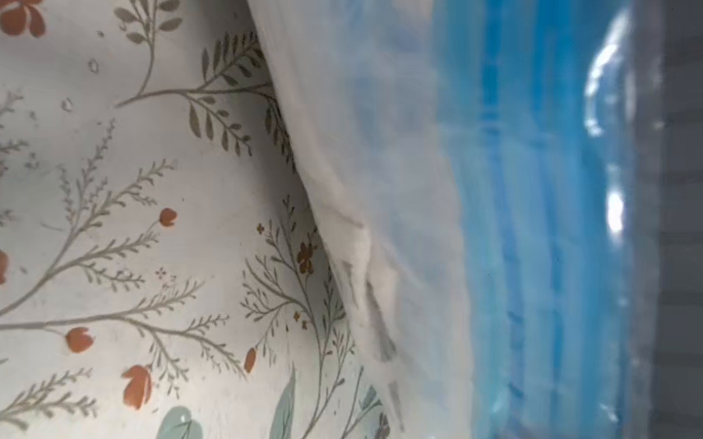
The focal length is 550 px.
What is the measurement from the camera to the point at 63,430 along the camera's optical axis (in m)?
0.128

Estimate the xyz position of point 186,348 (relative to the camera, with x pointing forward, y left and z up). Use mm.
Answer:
(167, 52, -38)

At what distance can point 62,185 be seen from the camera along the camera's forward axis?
12.9 cm

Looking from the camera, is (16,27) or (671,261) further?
(671,261)

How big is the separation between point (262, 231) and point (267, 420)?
65 mm

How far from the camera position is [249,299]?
7.72 inches

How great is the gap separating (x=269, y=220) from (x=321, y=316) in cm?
5.2

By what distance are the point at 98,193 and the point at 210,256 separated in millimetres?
48

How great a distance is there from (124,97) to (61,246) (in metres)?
0.044

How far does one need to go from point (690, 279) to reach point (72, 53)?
0.638 m

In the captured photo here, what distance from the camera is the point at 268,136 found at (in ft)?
0.689

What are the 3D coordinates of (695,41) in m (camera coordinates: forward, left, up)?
(0.621, -0.327, 0.165)

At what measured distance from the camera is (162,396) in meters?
0.157

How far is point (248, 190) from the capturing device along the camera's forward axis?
19.8 centimetres

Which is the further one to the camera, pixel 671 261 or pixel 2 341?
pixel 671 261

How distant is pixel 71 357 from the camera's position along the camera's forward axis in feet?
0.427

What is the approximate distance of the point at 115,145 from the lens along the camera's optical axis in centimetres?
14.5

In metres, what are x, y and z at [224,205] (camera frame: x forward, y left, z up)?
(0.186, 0.044, 0.005)

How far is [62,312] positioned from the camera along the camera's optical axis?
0.421ft

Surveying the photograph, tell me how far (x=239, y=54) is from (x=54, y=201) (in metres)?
0.093
